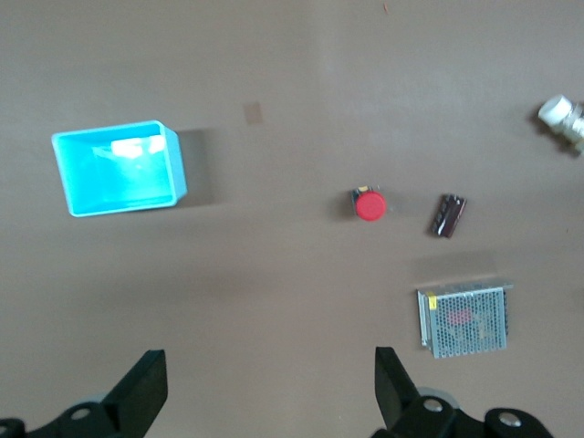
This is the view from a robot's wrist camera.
Which is closest to the camera between the point at x=38, y=339 and the cyan box at x=180, y=174? Answer: cyan box at x=180, y=174
Depth ordering question: the red button at x=370, y=205 in front of the point at x=74, y=338 relative to the camera? Answer: Yes.
Which of the point at x=165, y=263 and the point at x=391, y=371 is the camera farther from? Answer: point at x=165, y=263
Estimate, in the real 3D scene, the distance from the cyan box at x=180, y=174 to the red button at x=370, y=205. (in millimetres) Just the number. Answer: 264
What depth would a depth sensor at the camera report for the point at x=340, y=99? (in millimetres) Just the number. Answer: 500
How far off is the point at x=165, y=263 from the point at x=391, y=371? (in millimetres) Just the number. Answer: 482
Let me know the depth of the point at x=79, y=225. (in millimetres) Just the number. Answer: 539
camera to the point at x=413, y=42 distance pls
(in millimetres) Just the number. Answer: 485
